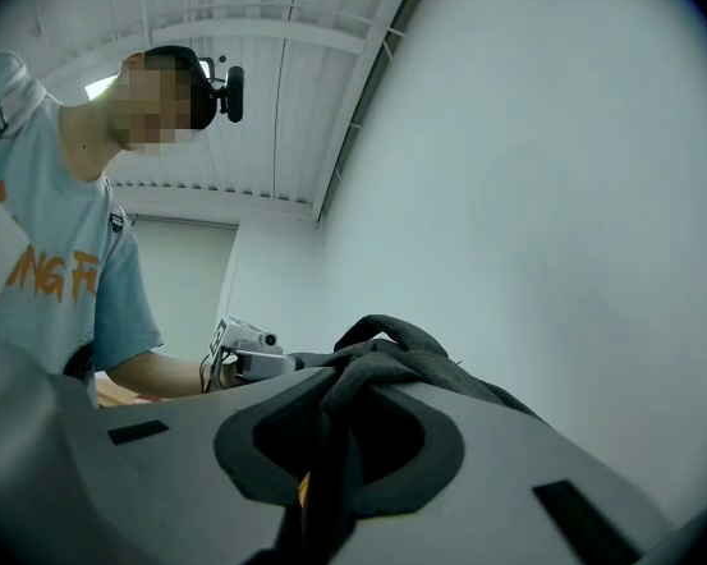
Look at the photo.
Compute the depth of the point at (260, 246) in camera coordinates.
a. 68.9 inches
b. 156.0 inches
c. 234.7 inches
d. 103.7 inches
a. 68.9 inches

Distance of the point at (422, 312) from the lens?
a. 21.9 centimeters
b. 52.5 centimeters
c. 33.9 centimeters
b. 52.5 centimeters

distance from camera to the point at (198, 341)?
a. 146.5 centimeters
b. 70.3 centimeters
a. 146.5 centimeters

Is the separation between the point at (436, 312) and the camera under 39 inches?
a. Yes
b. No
a. Yes

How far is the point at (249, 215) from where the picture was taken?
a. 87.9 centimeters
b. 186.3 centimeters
b. 186.3 centimeters

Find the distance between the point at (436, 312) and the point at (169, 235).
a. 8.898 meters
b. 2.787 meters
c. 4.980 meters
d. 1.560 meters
b. 2.787 meters

